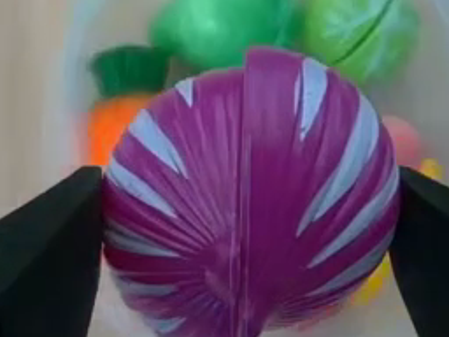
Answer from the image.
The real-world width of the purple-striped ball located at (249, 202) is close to five centimetres.
